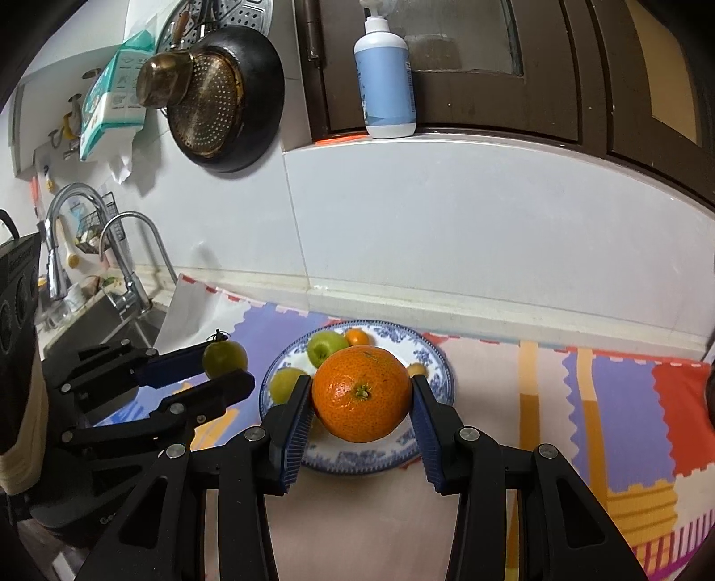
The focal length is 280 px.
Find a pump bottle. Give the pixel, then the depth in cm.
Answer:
[386,75], 21.1 cm

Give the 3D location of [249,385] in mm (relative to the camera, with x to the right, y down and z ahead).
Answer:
(-61, 43, 137)

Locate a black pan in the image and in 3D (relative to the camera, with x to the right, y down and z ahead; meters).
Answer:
(228, 96), at (-0.156, -0.247, 0.223)

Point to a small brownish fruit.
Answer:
(418,368)

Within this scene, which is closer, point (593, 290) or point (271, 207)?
point (593, 290)

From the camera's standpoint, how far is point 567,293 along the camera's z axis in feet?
0.879

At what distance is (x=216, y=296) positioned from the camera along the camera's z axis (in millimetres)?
454

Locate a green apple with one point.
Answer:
(327, 347)

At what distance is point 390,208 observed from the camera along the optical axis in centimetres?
30.0

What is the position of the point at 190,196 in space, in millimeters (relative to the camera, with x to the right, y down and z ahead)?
(-309, -199, 398)

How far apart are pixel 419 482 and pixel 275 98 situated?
430 millimetres

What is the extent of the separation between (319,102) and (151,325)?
0.568 meters

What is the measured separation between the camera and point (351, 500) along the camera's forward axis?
0.658 ft

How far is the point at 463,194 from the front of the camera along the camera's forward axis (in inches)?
10.18

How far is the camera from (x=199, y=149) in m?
0.285

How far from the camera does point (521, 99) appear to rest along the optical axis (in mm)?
213

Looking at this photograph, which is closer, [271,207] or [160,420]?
[160,420]

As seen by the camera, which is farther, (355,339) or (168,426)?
(355,339)

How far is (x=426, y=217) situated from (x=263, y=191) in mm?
224

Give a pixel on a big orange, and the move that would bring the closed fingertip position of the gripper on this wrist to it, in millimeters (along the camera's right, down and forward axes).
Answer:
(361, 393), offset (-1, -6, -34)

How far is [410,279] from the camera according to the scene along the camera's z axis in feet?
1.137

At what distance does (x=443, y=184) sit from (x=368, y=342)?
8.08 inches

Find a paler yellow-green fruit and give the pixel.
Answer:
(286, 384)
